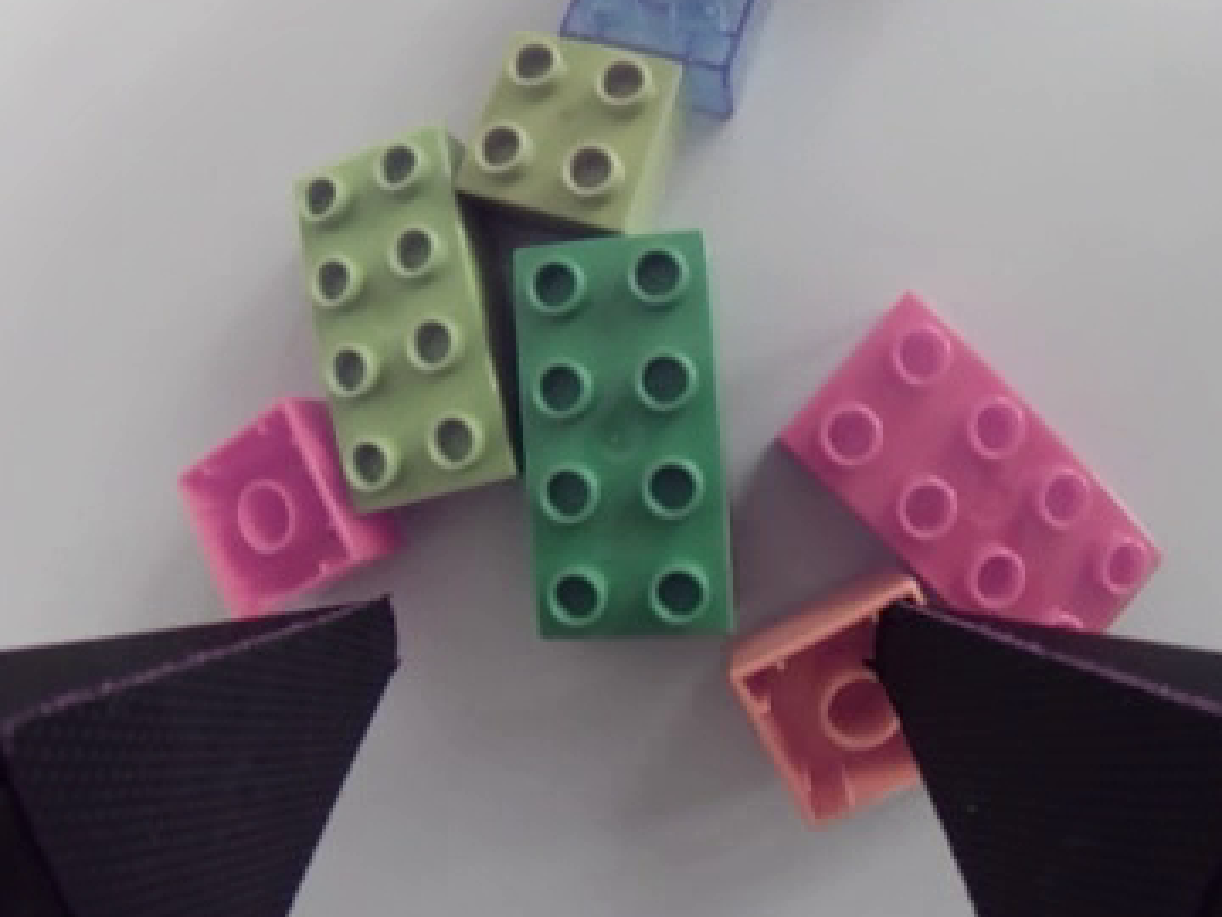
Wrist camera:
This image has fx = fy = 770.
Is the width of the long dark green brick at (619, 426) above 4 cm? (yes/no)
no
How far is the long light green brick at (402, 317) away from the small orange brick at (819, 687), in cm? Just the number.
9.0
wondering how long the long dark green brick at (619, 426) is
In cm, please. Just the number.
6.0
What's the distance from my viewpoint to the small light green brick at (575, 130), in cm? Just the number.
11.9
